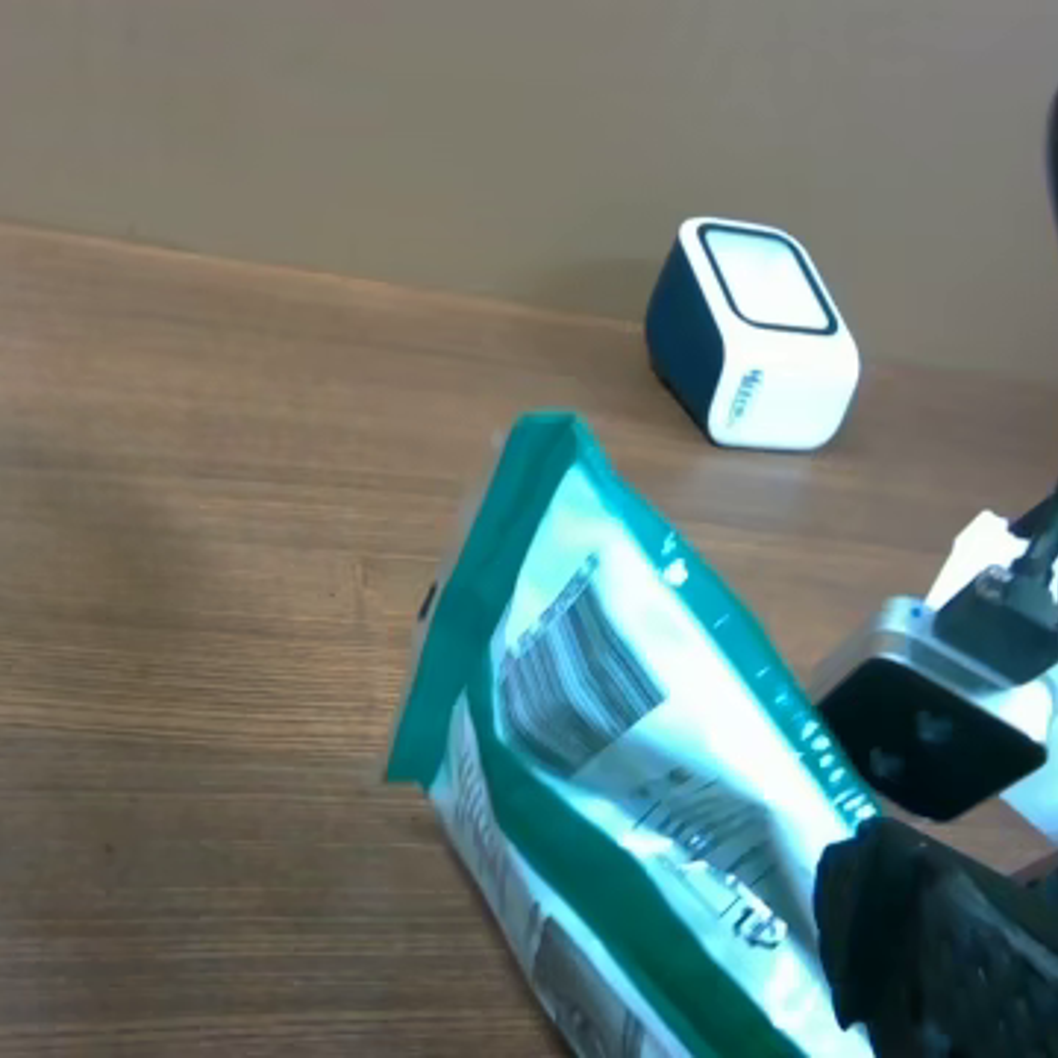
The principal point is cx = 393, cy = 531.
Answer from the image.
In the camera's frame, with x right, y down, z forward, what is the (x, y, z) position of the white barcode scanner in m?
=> (0.189, -0.110, 0.509)
